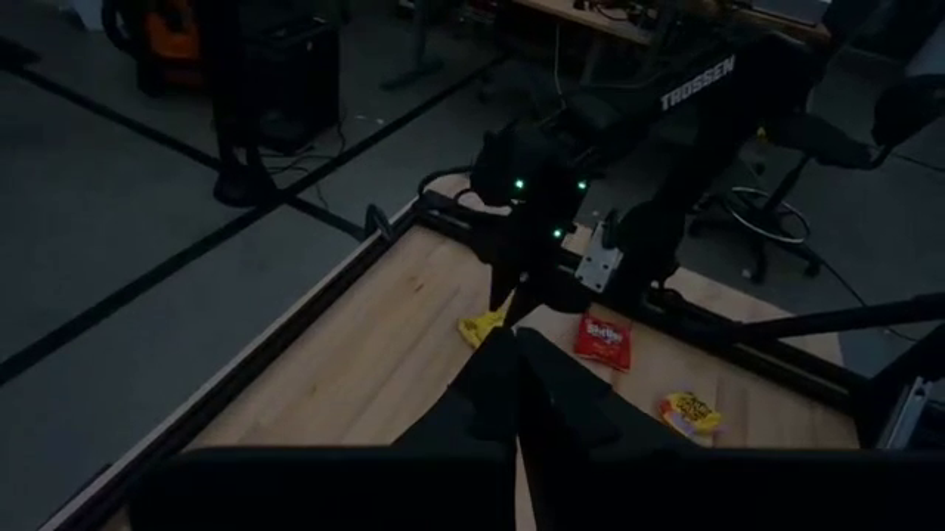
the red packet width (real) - 0.079 m
